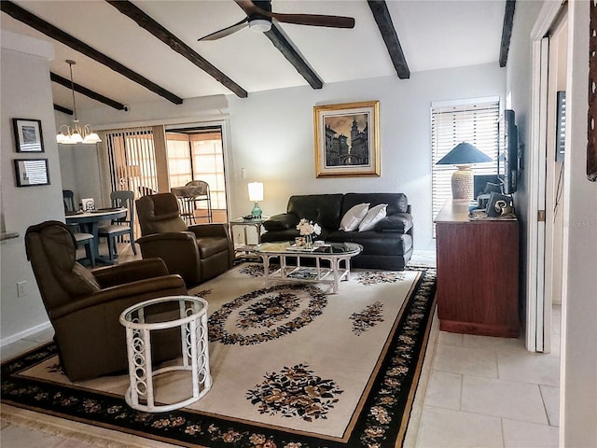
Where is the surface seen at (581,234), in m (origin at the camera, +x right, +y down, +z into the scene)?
(0.77, 0.03, 1.14)

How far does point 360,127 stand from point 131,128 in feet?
13.8

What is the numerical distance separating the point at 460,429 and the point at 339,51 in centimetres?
446

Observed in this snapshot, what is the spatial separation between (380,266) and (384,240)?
13.0 inches

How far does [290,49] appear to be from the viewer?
5012 mm

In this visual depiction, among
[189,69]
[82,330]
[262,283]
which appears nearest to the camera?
[82,330]

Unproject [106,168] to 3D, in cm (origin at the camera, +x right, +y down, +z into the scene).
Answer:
(-360, -104, 791)

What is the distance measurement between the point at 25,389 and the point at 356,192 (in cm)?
458

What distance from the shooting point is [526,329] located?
2.83m

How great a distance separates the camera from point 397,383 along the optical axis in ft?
8.04

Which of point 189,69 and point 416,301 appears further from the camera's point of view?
point 189,69

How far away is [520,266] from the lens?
122 inches

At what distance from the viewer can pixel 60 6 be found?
4488 mm

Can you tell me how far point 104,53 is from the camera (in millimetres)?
5648

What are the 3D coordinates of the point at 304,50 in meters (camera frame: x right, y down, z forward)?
(0.07, -2.14, 5.21)

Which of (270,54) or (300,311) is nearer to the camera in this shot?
(300,311)

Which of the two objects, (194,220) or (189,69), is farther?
(194,220)

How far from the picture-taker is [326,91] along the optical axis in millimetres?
6145

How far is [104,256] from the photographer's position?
6.62 meters

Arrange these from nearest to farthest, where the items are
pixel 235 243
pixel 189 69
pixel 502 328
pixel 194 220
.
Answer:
pixel 502 328, pixel 189 69, pixel 235 243, pixel 194 220

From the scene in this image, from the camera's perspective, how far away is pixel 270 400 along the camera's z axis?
2.34 metres

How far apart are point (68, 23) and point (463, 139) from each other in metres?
5.04

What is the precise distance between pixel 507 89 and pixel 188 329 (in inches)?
174
